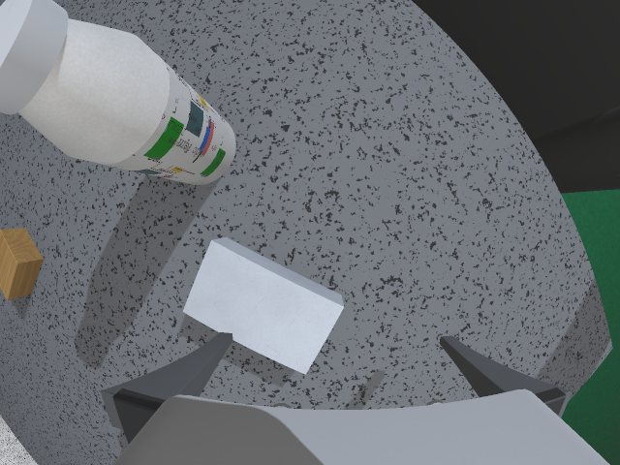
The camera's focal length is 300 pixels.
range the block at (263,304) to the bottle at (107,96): 11 cm
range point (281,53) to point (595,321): 32 cm
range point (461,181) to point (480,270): 6 cm
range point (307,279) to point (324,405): 9 cm
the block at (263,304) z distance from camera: 14 cm
